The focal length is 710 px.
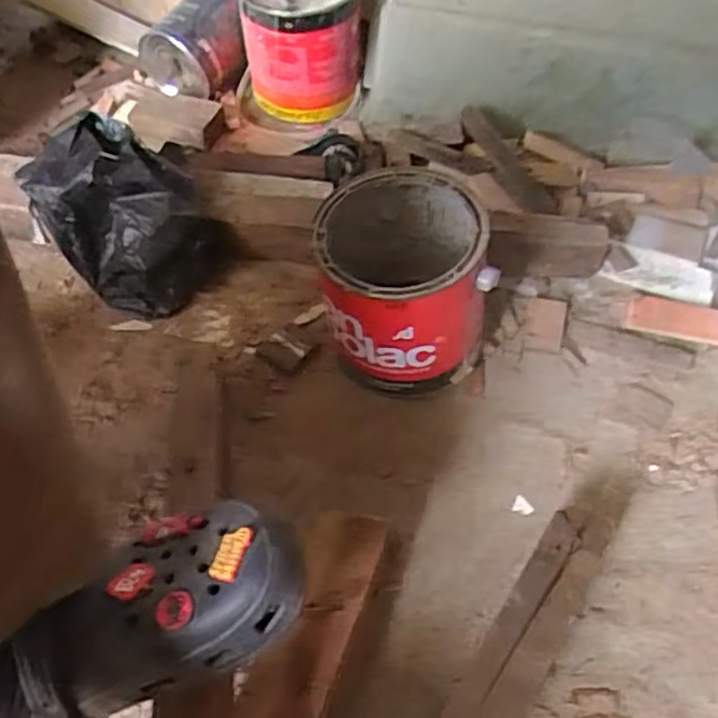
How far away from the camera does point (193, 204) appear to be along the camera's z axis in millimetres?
737

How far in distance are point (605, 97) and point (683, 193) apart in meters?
0.15

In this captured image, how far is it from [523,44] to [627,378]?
1.506 ft

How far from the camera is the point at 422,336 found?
2.011 feet

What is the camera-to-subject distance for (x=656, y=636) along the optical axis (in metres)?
0.57

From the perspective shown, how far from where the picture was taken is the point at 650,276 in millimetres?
780

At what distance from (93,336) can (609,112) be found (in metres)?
0.67

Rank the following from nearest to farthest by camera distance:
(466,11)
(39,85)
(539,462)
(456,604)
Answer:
1. (456,604)
2. (539,462)
3. (466,11)
4. (39,85)

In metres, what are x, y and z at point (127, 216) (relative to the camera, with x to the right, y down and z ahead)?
(-0.229, -0.141, 0.705)

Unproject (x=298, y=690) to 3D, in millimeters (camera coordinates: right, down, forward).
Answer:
(-41, 226, 487)

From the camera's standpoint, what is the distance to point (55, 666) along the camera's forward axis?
0.40 m

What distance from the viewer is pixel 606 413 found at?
0.70 m

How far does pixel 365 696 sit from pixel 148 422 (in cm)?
31.5

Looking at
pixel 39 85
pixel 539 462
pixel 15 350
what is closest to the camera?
pixel 15 350

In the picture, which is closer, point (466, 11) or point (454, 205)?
point (454, 205)

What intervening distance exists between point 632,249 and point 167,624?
63.4 cm

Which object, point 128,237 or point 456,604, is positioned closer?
point 456,604

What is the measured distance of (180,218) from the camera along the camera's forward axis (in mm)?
713

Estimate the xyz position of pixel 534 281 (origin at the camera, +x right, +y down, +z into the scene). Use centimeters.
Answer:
(19.2, -8.5, 77.9)

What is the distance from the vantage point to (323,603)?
530mm

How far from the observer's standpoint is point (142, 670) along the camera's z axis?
15.91 inches

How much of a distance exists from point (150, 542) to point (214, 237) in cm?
42.3

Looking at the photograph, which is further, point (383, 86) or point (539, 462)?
point (383, 86)
